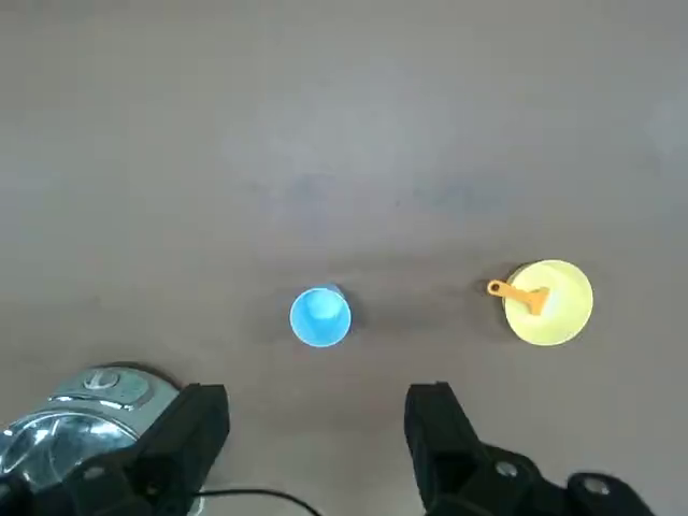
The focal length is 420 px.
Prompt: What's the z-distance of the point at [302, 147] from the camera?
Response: The depth is 57.0 cm.

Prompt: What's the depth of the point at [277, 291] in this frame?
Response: Close to 60.1 cm.

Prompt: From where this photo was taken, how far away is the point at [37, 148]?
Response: 57.4 cm, roughly.

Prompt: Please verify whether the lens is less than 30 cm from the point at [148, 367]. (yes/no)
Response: No.

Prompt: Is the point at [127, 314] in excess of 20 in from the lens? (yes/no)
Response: Yes.

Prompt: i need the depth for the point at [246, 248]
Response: Depth: 59.2 cm.

